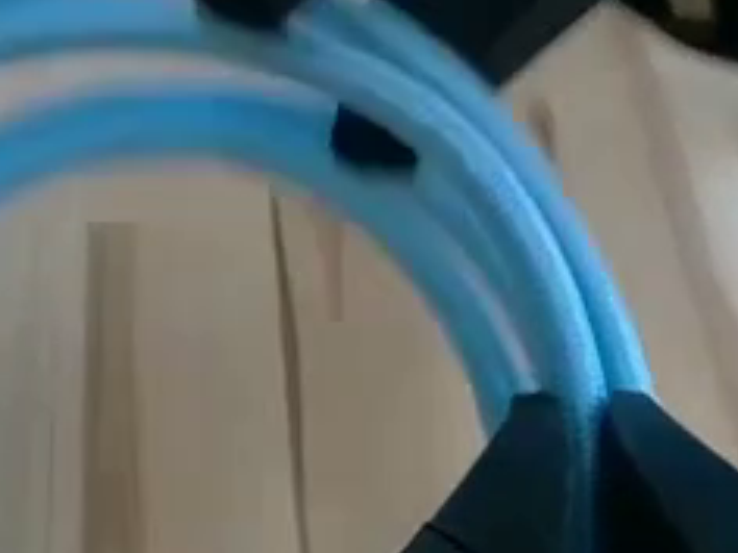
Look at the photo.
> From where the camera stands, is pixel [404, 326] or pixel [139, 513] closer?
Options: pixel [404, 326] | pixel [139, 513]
pixel [139, 513]
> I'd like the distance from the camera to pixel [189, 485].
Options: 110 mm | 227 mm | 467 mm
227 mm
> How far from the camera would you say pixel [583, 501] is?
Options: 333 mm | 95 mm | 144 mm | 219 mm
95 mm
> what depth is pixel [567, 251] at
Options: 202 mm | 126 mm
126 mm
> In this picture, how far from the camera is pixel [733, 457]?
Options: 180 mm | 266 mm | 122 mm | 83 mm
266 mm
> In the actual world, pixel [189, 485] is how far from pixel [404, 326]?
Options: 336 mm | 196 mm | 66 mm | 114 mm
66 mm
